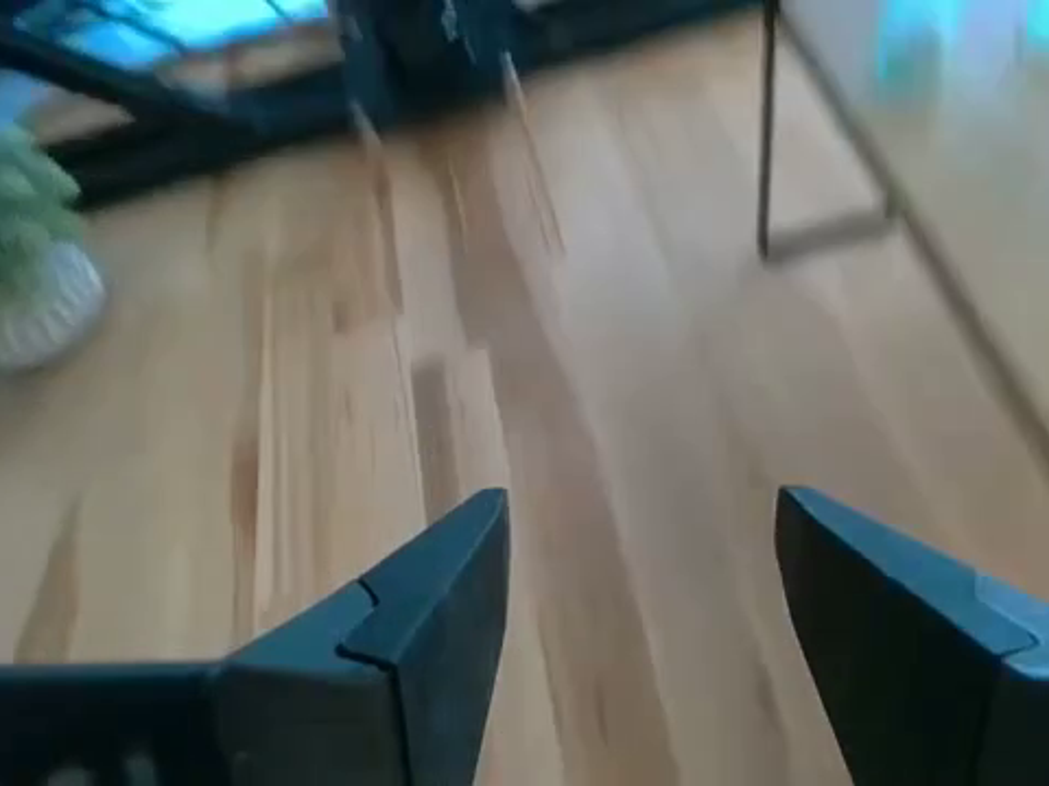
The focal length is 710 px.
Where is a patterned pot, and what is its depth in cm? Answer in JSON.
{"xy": [40, 328], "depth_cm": 40.7}
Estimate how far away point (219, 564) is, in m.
0.348
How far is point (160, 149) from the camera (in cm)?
51.0
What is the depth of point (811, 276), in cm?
37.8
